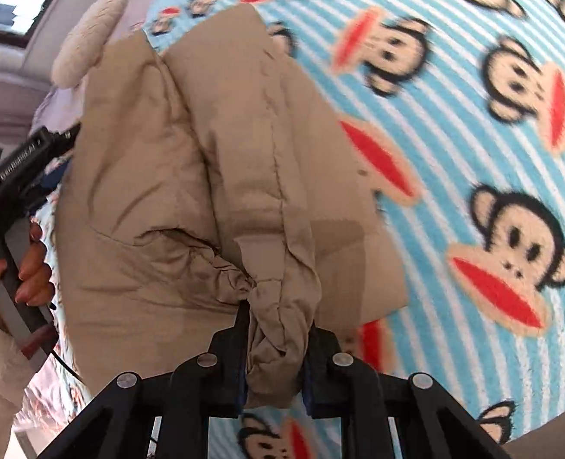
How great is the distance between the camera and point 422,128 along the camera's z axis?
0.482ft

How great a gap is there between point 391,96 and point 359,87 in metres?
0.026

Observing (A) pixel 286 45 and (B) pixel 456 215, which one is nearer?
(B) pixel 456 215

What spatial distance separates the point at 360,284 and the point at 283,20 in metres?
0.254

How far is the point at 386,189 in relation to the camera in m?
0.156

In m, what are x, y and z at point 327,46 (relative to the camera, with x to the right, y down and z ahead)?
(0.039, -0.154, 0.182)

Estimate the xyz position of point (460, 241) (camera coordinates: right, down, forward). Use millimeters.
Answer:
(105, 6, 131)

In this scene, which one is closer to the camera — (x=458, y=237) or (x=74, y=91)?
(x=458, y=237)

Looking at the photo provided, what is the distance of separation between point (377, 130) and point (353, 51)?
0.075 m

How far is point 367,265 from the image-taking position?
0.148 meters

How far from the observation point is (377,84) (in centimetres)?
16.2

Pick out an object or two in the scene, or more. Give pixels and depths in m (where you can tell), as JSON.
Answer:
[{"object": "tan puffer jacket", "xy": [203, 173]}, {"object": "monkey-print blanket", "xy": [475, 130], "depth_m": 0.128}]

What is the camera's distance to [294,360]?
0.274ft

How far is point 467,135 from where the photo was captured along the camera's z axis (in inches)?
5.17

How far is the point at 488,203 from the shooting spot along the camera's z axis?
123mm

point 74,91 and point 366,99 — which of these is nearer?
point 366,99

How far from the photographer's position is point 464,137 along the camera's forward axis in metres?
0.132
